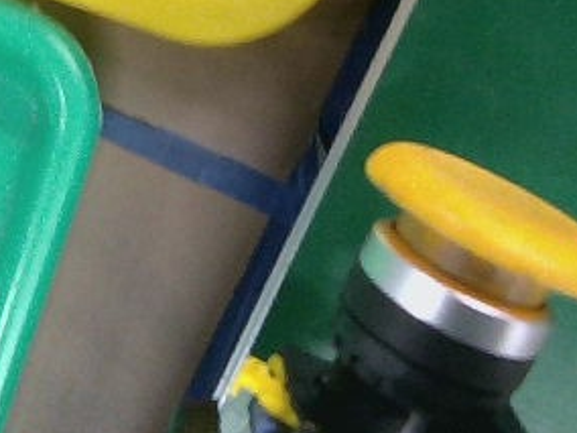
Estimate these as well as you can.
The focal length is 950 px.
Q: how far is it point <98, 49> to point <9, 198>
A. 0.135 m
B. 0.080 m
C. 0.047 m
A: C
Q: farther from camera: point <425, 175> or point <9, 198>?
A. point <425, 175>
B. point <9, 198>
A: B
Q: Point <98, 49> — depth?
A. 0.445 m
B. 0.255 m
A: B
Q: How far is point <395, 283> from where the picture was taken?
A. 0.142 m
B. 0.211 m
A: A
Q: Compute the depth of point <72, 393> in camera coordinates.
A. 0.093 m
B. 0.159 m
C. 0.466 m
D. 0.272 m
A: D
